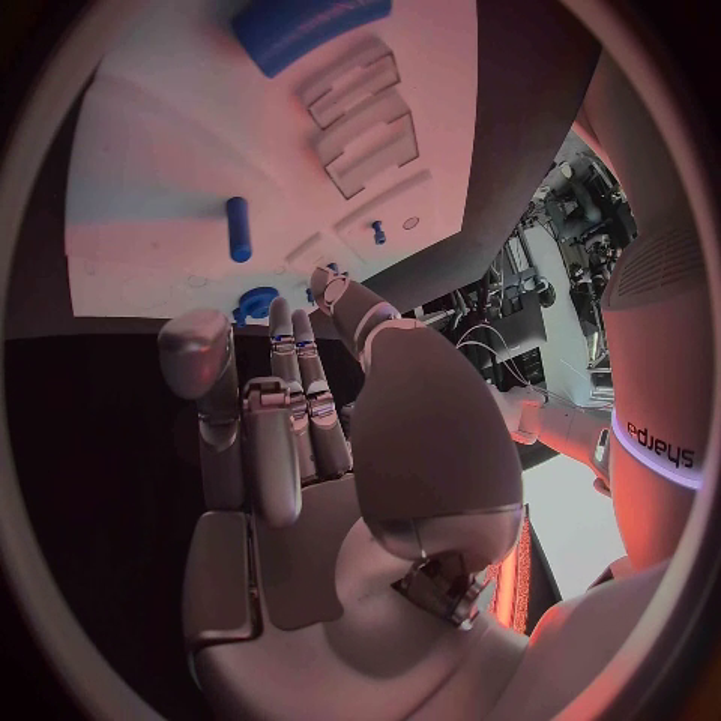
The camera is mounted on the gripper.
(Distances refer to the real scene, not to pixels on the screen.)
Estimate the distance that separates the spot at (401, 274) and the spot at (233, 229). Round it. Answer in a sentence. A string stretched from the spot at (401, 274) to the spot at (233, 229) would measure 0.35 metres.
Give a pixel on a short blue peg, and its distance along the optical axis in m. (239, 229), 0.11 metres
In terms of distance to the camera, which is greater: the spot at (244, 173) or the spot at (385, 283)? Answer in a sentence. Ranking the spot at (244, 173) and the spot at (385, 283) by depth, the farther comes out as the spot at (385, 283).
